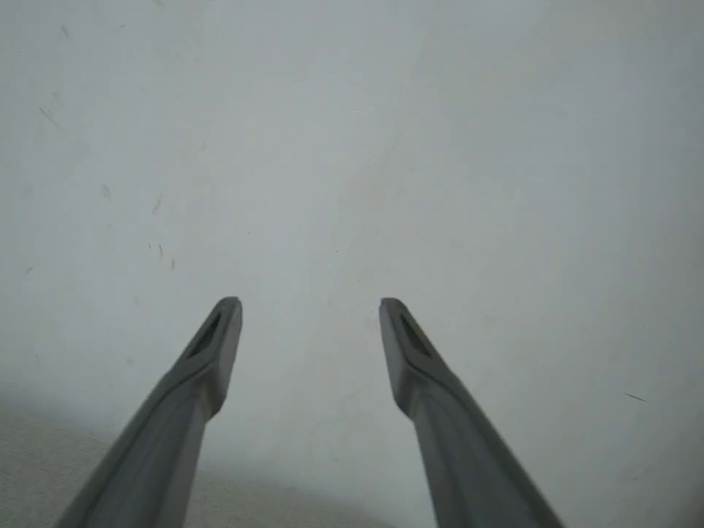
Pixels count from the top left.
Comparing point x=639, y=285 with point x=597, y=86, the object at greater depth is point x=639, y=285.
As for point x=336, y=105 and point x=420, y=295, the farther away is point x=420, y=295.
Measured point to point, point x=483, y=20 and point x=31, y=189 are 554 mm apart.
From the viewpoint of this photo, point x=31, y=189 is 386 mm away.
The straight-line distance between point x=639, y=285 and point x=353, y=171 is 400 mm.
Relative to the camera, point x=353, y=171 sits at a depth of 424 mm.
